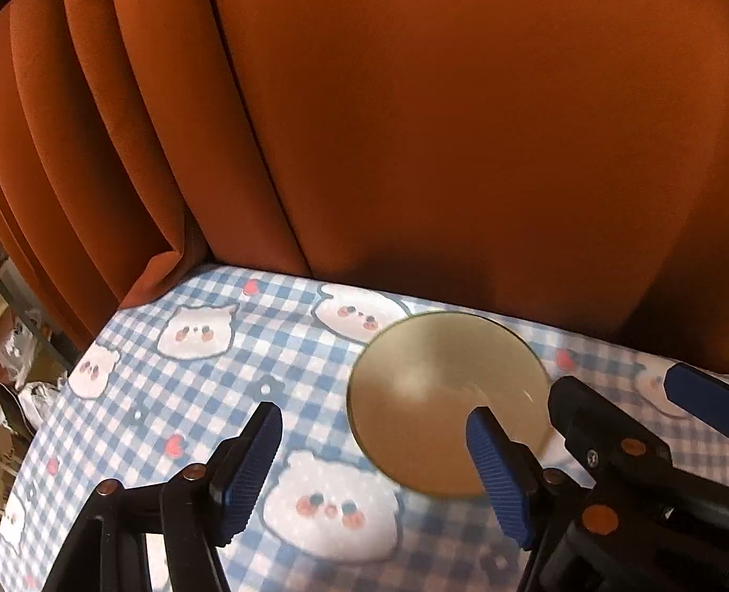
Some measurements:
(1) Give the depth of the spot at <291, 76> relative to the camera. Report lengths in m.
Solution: Roughly 0.192 m.
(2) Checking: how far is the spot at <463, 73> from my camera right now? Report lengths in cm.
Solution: Roughly 15.9 cm.
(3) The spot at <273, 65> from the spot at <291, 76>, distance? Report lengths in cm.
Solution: Roughly 1.7 cm.
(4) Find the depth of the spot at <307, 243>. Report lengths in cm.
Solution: Roughly 32.7 cm.
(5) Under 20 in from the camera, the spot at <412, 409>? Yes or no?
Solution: Yes.
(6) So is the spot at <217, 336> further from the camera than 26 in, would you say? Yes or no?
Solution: No.
